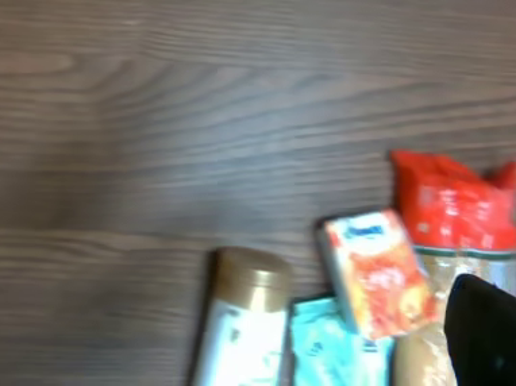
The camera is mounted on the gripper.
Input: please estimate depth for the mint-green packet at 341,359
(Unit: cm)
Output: 28.7cm
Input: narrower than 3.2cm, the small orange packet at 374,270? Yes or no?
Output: no
